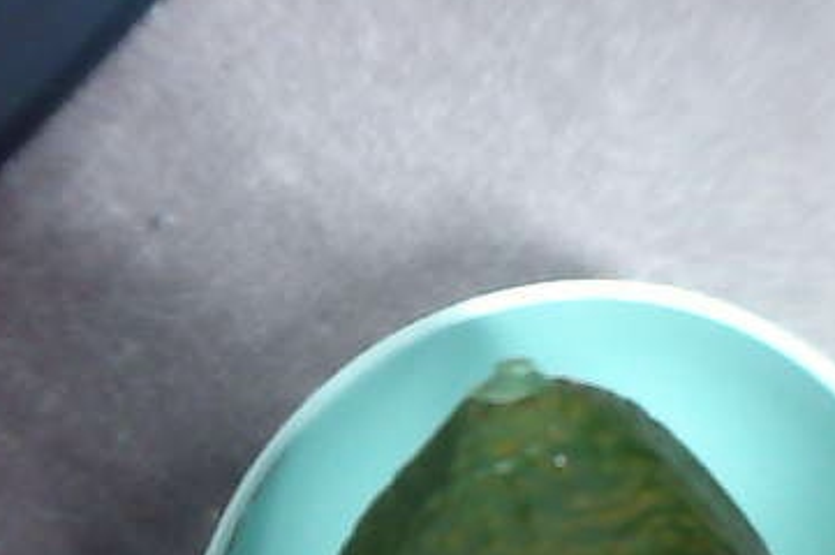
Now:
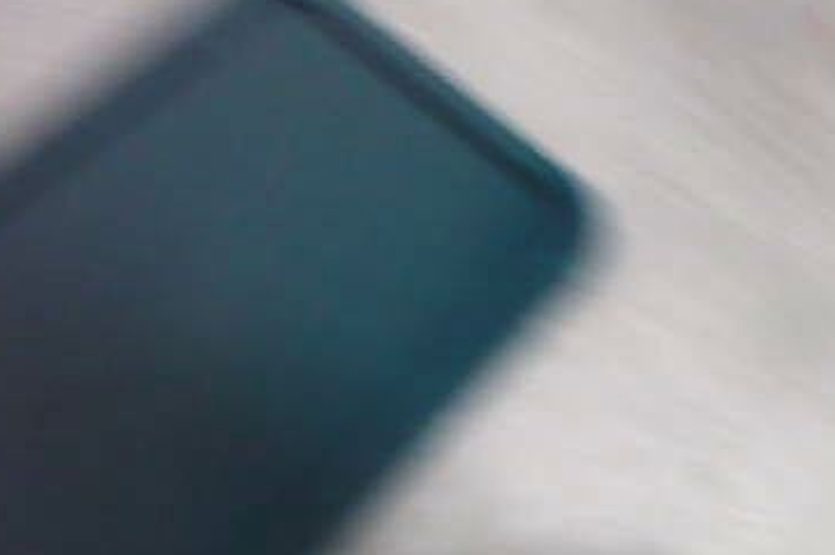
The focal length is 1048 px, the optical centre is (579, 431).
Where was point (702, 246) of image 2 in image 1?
out of view
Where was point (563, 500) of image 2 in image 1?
[344, 139]
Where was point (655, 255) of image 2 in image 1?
out of view
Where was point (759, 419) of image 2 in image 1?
[638, 11]
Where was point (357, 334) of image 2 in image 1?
out of view
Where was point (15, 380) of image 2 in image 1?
out of view
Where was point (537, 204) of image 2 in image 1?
out of view
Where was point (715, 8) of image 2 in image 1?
out of view
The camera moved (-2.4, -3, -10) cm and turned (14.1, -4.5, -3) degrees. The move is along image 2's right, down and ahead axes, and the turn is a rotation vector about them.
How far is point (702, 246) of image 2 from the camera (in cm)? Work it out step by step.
In image 1: out of view, so can't triangulate
Depth ≈ 37.6 cm
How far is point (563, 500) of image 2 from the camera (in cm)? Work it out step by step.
In image 1: (344, 139)
Lens distortion: small
Without the rotation = (344, 139) rotated by (-14.1, 4.5, 3) degrees = (445, 397)
Parallax in x = 445 - 563 = -118 px
Pixels from centre = 445 - 579 = -134 px
Depth = (focal length * move right - pixels from centre * move ahead) / parallax = (1048 * (-2.4) - (-134) * (-10)) / (-118) = (-2515.2 - 1340) / (-118) = -3855.2 / (-118) = 32.7 cm
